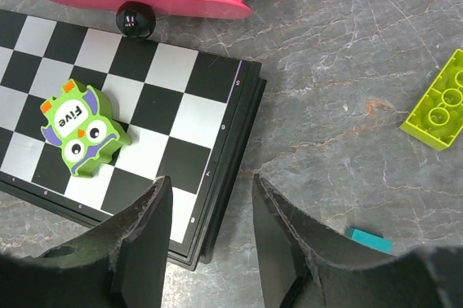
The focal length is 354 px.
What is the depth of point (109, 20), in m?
0.349
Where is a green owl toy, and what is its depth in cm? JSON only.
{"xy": [79, 127], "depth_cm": 26.8}
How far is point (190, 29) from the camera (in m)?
0.324
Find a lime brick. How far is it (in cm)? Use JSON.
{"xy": [452, 97], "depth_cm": 24.6}
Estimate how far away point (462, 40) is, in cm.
26.4
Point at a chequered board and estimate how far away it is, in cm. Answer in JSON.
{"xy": [181, 111], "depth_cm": 27.0}
